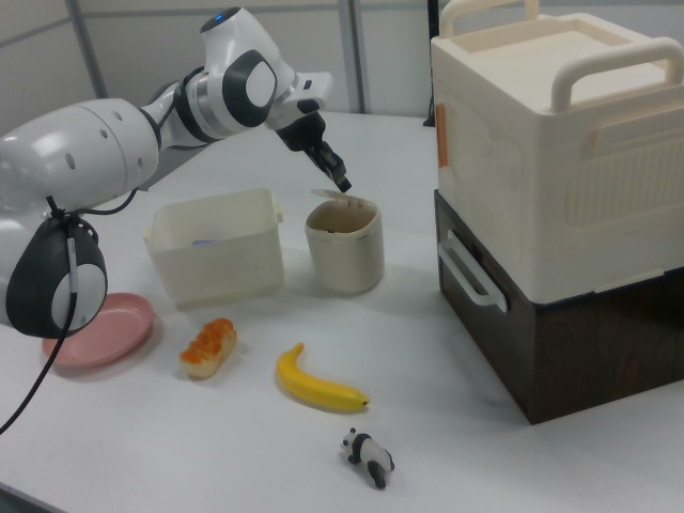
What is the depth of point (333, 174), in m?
1.06
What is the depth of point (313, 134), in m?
1.03
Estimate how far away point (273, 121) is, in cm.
99.6
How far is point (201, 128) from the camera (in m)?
0.91
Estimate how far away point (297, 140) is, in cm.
102.7
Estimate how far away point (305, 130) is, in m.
1.02
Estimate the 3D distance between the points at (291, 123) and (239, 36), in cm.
16.0
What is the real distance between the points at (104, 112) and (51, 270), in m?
0.19
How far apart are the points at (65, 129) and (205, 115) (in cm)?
26.4
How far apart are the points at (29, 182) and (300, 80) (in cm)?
47.8
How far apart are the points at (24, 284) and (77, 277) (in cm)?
4.6
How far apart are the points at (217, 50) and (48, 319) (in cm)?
45.8
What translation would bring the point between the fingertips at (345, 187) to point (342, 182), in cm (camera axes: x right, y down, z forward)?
-0.6, -0.7, -2.5
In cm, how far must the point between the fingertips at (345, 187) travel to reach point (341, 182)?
2.8
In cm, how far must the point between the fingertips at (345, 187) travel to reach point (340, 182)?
2.9
